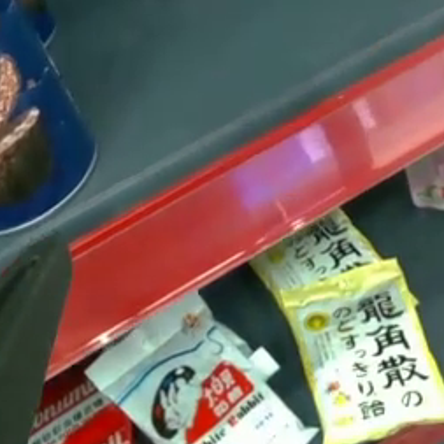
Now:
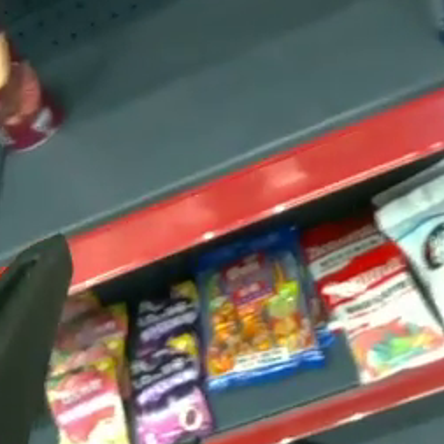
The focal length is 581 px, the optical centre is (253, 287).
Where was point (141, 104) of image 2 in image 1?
out of view
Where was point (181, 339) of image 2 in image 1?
out of view
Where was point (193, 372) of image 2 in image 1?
out of view
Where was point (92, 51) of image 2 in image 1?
out of view
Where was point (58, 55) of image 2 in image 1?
out of view
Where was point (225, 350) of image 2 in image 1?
out of view
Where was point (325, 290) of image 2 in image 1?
out of view
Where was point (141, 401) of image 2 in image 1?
out of view
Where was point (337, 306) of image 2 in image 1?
out of view
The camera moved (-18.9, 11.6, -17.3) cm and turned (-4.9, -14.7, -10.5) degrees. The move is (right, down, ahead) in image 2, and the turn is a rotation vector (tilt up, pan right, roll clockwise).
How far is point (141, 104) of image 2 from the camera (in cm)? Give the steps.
Same point in image 1: out of view, so can't triangulate
Depth ≈ 51.7 cm
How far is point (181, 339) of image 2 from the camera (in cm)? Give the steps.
Same point in image 1: out of view, so can't triangulate
Depth ≈ 85.5 cm
